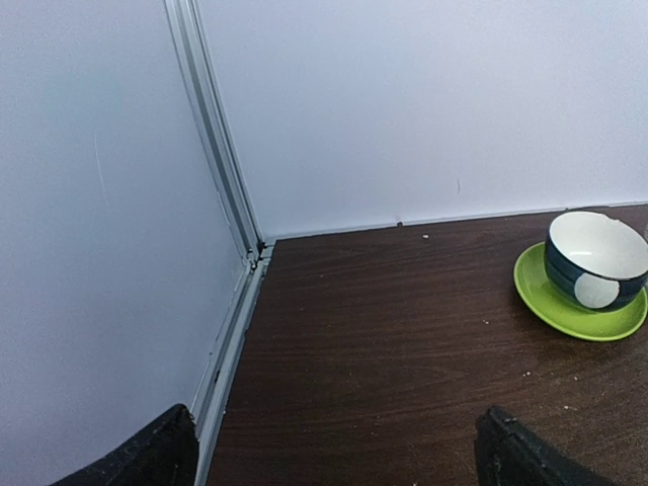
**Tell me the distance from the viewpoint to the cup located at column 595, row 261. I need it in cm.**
The depth is 28.5 centimetres.

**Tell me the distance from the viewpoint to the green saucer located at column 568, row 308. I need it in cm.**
The depth is 26.5 centimetres.

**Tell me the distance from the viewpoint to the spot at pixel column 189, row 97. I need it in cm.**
The depth is 36.2 centimetres.

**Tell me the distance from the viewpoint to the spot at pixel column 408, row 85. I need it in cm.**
The depth is 38.2 centimetres.

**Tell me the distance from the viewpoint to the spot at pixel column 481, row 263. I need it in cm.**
The depth is 36.2 centimetres.

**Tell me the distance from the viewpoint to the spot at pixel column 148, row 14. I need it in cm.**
The depth is 26.4 centimetres.

